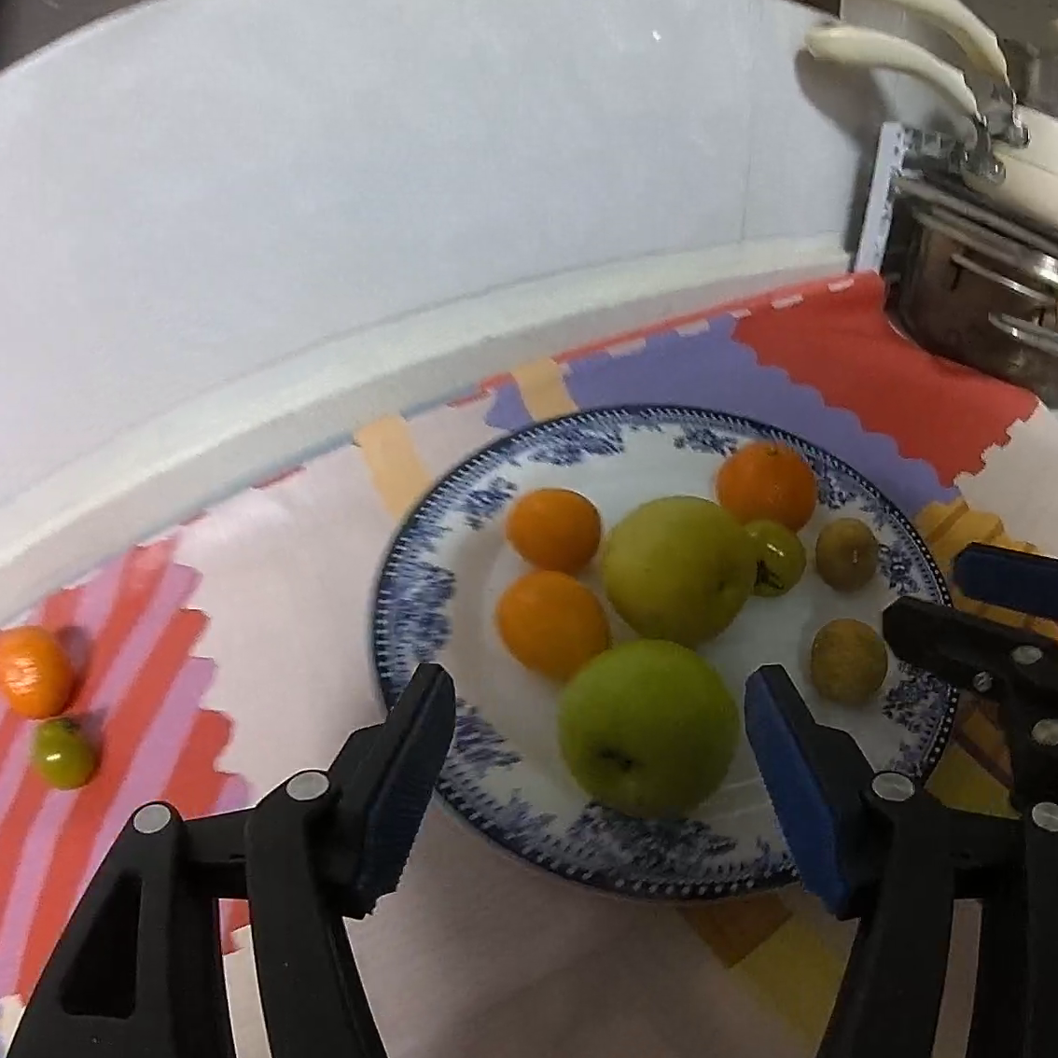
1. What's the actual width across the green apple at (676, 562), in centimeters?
Approx. 4.7 cm.
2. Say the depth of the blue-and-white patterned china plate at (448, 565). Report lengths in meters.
Approx. 0.212 m.
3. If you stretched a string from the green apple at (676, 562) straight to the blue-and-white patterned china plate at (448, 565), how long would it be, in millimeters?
Approx. 90 mm.
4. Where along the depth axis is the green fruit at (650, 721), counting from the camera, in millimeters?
Approx. 131 mm.
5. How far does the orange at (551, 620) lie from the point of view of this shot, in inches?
Approx. 6.8 in.
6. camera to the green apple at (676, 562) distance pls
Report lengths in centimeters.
Approx. 17.3 cm.
